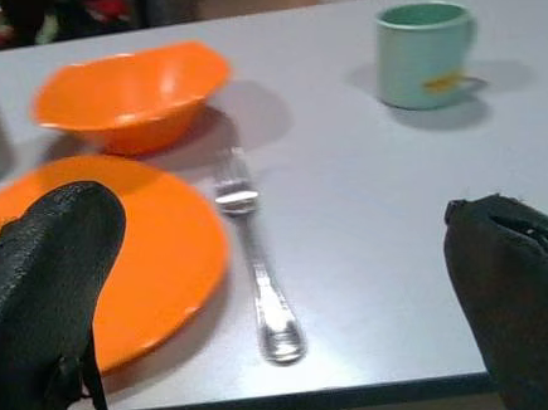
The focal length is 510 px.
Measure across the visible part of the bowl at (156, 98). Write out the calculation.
Actual size: about 15.2 cm
Opposite edges: (38, 122), (221, 86)
Size in pixels = sqrt((221 - 38)^2 + (122 - 86)^2) = 187 px
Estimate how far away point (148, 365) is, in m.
0.27
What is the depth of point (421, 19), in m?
0.49
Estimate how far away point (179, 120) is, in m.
0.43
